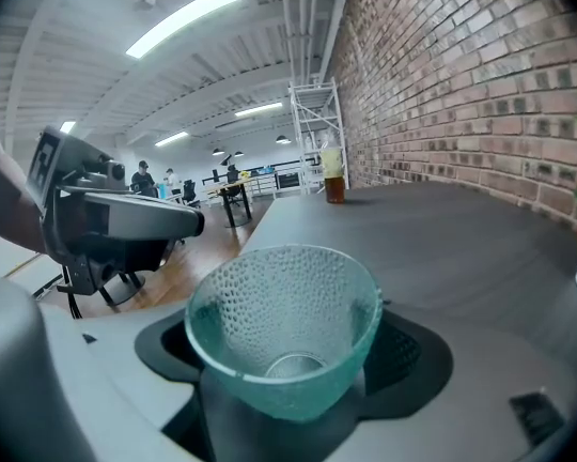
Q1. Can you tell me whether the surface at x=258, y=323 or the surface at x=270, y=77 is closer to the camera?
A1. The surface at x=258, y=323

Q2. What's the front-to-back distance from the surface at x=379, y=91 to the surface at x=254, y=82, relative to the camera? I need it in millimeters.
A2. 1569 mm

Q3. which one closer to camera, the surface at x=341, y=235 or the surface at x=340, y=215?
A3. The surface at x=341, y=235

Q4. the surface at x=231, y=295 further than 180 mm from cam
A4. No

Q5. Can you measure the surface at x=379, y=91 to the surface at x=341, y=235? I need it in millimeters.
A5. 1251 mm

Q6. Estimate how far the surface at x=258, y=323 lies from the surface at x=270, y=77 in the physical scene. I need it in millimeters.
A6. 3759 mm

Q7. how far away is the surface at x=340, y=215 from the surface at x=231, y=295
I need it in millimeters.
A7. 356 mm

